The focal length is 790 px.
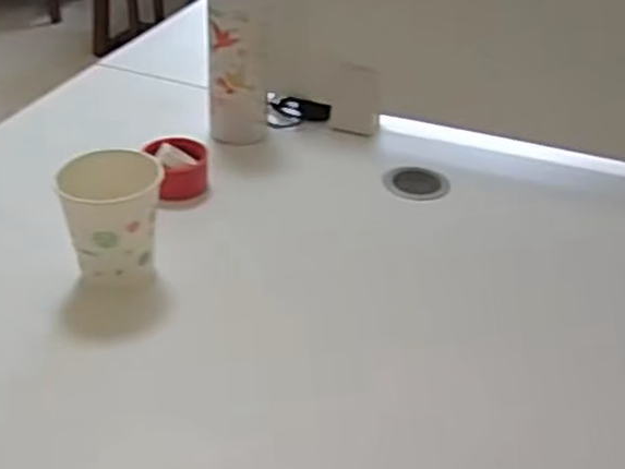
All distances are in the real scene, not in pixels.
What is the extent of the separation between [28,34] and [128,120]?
2116 mm

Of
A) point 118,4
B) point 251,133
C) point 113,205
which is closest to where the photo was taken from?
point 113,205

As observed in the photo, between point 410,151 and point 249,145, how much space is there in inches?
6.23

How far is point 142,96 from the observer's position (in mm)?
831

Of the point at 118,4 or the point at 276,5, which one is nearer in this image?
the point at 276,5

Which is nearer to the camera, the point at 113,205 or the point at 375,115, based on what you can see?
the point at 113,205

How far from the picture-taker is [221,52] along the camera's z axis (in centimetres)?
72.0

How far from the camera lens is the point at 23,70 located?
8.890 feet

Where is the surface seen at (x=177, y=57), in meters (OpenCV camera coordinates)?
(-0.178, -0.233, 1.034)

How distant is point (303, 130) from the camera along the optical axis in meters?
0.81

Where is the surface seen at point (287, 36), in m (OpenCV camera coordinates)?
(-0.025, -0.197, 0.789)

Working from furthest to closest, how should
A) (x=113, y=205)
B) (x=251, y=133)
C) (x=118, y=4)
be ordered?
(x=118, y=4) > (x=251, y=133) > (x=113, y=205)

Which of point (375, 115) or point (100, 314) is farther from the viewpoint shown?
point (375, 115)

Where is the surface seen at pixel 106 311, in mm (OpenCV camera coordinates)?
(-149, 55, 566)

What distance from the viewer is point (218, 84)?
2.419 ft

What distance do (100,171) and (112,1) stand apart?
7.988ft

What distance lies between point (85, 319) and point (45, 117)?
0.30 metres

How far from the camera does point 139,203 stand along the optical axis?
541mm

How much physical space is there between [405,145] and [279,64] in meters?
0.15

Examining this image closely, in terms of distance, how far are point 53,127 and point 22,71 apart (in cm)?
211.2

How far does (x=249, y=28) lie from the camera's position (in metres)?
0.70

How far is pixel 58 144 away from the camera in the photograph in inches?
31.03

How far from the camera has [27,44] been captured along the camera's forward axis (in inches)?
106.59
